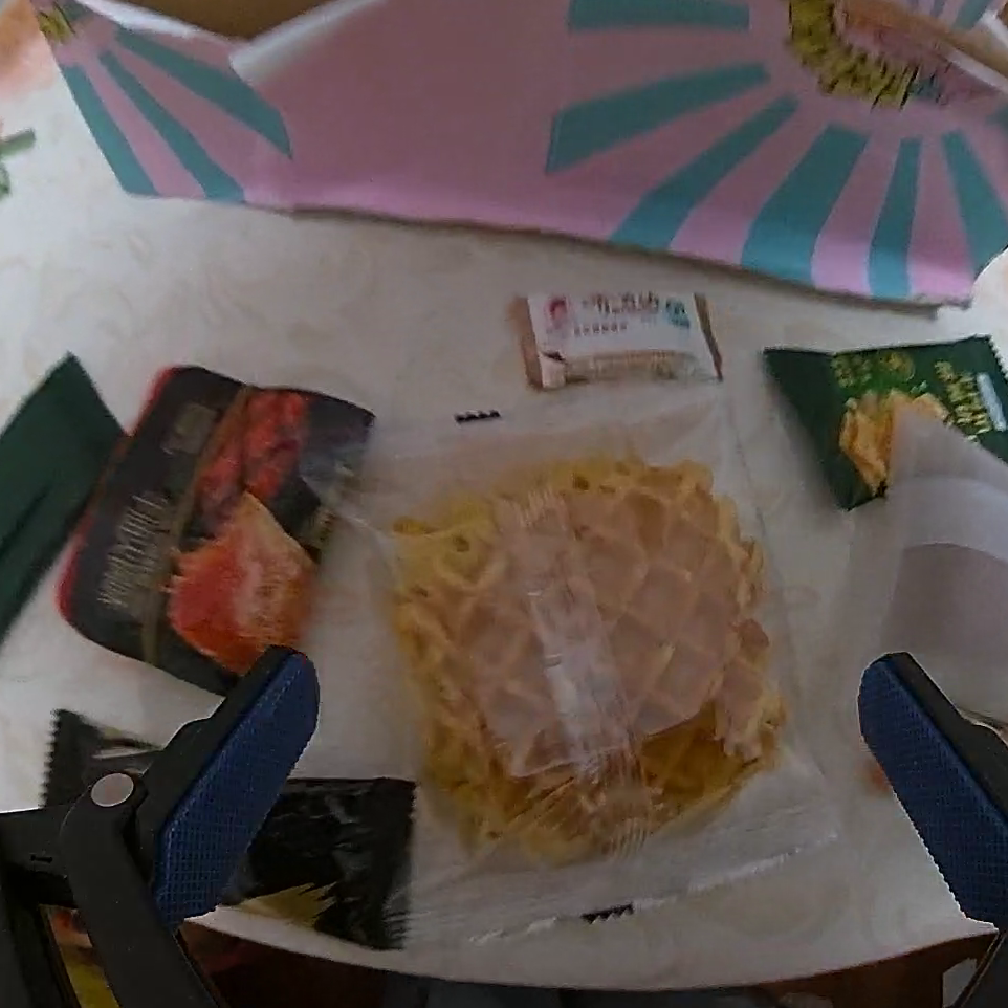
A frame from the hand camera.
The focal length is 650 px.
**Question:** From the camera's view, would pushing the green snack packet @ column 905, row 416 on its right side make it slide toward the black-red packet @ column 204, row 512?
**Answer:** yes

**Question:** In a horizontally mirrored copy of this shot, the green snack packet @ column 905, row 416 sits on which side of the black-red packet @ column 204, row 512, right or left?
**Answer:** left

